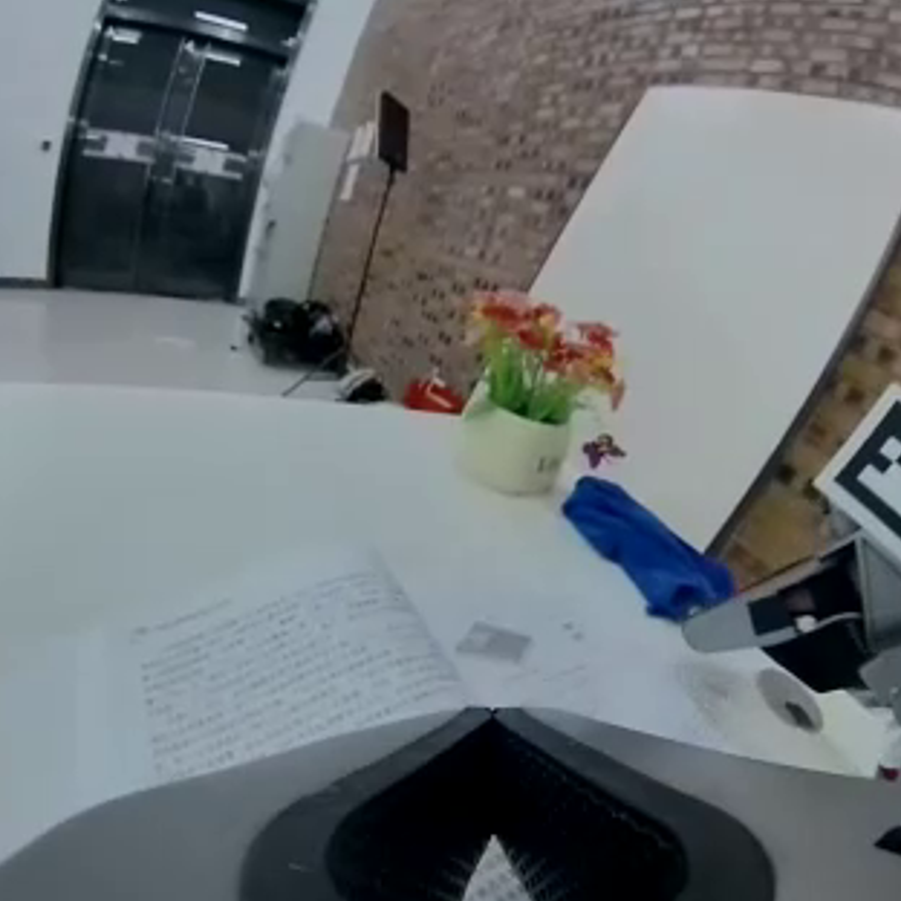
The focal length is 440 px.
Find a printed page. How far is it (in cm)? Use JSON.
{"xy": [310, 651], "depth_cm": 20.8}
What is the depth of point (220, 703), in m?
0.166
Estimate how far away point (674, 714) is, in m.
0.246
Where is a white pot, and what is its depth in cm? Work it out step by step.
Location: (515, 454)
Edges: (460, 436), (563, 467)
Apparent size = sqrt((563 - 460)^2 + (467 - 436)^2) = 108 px
True size ≈ 11.0 cm
Distance from the camera = focal length * true size / apparent size = 440 * 11.0 / 108 = 44.8 cm
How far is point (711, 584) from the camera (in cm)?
37.2
